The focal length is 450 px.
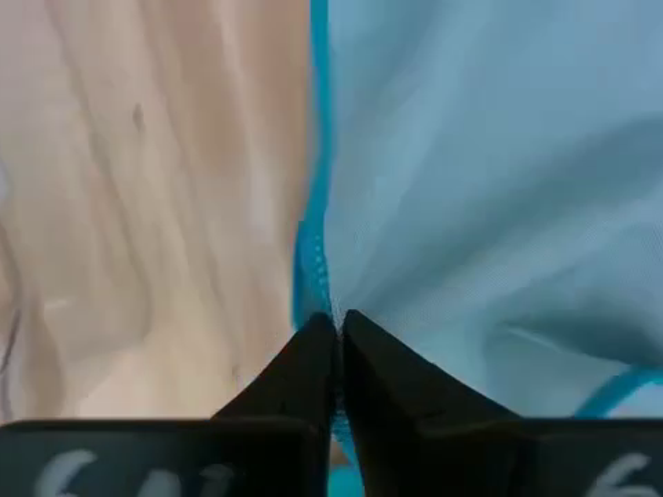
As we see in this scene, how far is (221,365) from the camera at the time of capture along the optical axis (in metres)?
0.224

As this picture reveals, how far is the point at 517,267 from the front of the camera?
191 mm

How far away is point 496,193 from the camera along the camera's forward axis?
190 millimetres

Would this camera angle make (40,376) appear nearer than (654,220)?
No

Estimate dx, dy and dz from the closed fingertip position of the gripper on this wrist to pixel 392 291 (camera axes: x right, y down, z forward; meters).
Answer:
(0.026, -0.001, 0.087)

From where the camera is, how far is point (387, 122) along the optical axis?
188 mm

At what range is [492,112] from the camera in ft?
0.610

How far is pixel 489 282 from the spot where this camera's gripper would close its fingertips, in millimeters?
106

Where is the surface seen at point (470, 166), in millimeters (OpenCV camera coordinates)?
(56, -34, 189)

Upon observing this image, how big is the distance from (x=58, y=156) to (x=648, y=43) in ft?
0.843

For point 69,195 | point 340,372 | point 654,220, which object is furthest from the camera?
point 69,195

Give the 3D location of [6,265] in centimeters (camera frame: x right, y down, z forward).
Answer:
(-17.4, 0.9, 22.2)

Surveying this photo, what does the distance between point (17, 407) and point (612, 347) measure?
0.988ft

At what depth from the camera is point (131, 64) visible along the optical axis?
200 millimetres

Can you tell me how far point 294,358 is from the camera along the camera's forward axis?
77 mm

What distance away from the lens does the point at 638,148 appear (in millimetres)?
181

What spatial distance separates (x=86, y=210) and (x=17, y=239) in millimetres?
44

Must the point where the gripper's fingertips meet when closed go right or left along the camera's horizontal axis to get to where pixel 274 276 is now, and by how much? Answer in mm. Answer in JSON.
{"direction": "left", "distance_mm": 28}

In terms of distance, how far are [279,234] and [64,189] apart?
0.367 ft

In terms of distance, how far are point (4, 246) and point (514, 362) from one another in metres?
0.256

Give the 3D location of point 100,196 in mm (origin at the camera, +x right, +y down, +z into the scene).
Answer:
(-115, -26, 212)

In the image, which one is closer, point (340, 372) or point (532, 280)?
point (340, 372)

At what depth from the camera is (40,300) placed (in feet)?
0.736

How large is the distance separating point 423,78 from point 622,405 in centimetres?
15.3

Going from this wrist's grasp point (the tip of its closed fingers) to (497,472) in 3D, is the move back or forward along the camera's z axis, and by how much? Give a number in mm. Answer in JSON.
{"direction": "back", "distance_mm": 71}

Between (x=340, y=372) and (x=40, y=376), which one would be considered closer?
(x=340, y=372)

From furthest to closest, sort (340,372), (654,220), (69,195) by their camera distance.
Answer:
(69,195), (654,220), (340,372)
